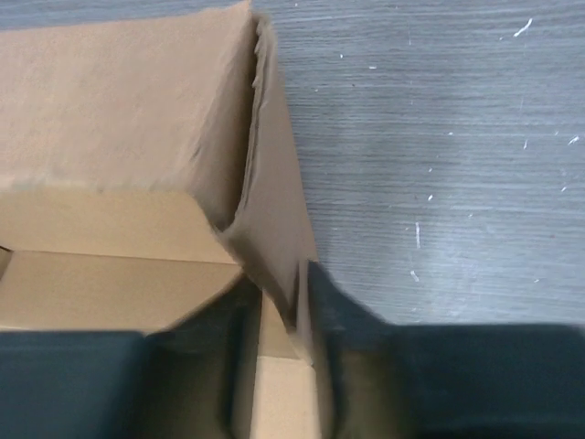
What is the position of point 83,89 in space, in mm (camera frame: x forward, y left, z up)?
(145, 83, 55)

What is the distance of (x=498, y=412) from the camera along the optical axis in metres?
0.029

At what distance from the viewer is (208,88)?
0.124 metres

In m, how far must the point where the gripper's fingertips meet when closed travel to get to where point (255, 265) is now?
0.037

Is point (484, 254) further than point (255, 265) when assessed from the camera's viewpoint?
Yes

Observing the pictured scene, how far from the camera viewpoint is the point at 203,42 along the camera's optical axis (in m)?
0.133

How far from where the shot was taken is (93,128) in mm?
139

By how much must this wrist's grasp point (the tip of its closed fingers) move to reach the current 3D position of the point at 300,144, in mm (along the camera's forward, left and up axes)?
(91, -11, 70)

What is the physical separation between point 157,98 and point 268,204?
0.192ft

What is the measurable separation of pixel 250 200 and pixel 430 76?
17.3cm

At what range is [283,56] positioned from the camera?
238 millimetres

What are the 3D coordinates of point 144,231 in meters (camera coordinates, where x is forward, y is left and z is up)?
(0.215, 0.086, -0.005)

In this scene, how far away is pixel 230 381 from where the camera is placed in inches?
2.84

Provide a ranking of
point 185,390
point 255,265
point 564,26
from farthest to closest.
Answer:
point 564,26, point 255,265, point 185,390

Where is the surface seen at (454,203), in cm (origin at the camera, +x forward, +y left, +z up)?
(22.4, -10.5, 1.3)

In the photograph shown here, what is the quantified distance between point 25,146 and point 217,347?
13.4 centimetres

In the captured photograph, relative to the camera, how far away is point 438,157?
224 millimetres

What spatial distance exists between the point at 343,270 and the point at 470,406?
0.699 feet

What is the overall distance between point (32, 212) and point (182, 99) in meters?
0.142

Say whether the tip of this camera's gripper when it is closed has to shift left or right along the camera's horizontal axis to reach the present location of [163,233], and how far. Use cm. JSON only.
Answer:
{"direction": "left", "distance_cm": 7.3}

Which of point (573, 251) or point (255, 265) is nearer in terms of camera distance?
point (255, 265)

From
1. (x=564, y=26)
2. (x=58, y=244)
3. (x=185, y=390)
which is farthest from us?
(x=58, y=244)

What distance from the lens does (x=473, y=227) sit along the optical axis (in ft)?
0.732

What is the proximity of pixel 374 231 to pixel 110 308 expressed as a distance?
18.7 cm

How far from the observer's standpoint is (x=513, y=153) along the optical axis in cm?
21.6

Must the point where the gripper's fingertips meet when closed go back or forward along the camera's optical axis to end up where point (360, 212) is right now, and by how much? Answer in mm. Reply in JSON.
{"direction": "forward", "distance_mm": 87}

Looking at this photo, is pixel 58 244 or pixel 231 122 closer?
pixel 231 122
